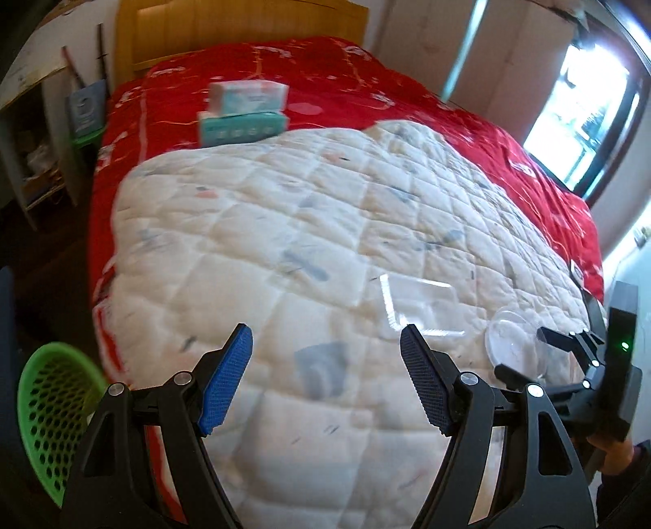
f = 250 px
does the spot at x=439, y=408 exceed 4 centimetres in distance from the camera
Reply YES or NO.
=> YES
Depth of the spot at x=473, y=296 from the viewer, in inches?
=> 10.1 inches
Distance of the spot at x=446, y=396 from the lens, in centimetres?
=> 6.6 centimetres
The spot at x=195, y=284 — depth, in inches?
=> 7.0 inches
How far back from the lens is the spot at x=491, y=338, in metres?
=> 0.223 metres
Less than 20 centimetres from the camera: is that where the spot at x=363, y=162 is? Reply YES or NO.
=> NO
